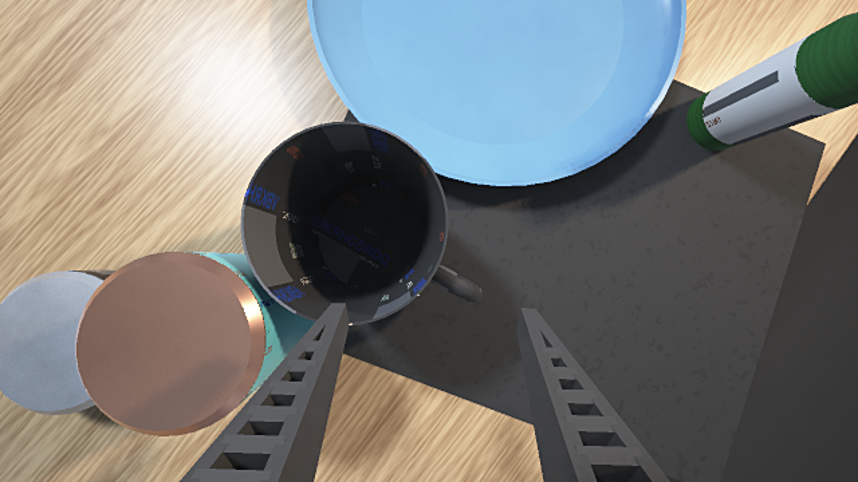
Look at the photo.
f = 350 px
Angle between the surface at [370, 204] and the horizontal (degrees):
0 degrees
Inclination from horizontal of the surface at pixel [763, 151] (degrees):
0 degrees
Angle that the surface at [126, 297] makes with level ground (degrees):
0 degrees
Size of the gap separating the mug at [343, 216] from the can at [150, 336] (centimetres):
0.4 cm
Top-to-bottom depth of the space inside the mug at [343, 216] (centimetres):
10.2 cm
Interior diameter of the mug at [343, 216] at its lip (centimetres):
8.5 cm
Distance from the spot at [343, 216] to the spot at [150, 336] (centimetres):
13.5 cm
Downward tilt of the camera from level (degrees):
85 degrees
